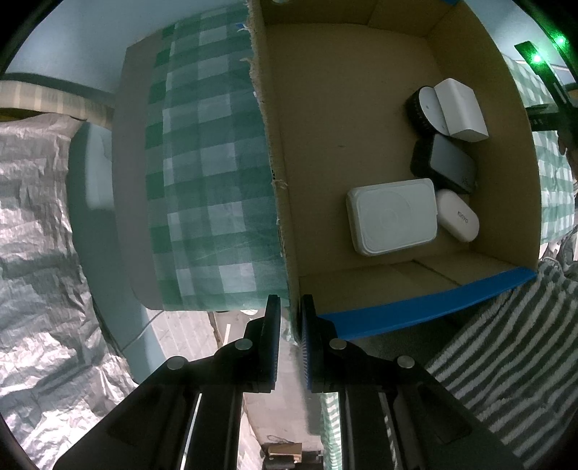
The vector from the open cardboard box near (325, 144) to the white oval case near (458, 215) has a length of 15.8 centimeters.
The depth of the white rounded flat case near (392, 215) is 18.5 centimeters.
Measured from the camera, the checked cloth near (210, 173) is 20.7 centimeters away.
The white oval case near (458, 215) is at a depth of 18.2 centimeters.
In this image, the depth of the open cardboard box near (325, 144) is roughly 19.9 centimeters.
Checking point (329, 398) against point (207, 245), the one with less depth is point (207, 245).
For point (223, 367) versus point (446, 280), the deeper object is point (446, 280).
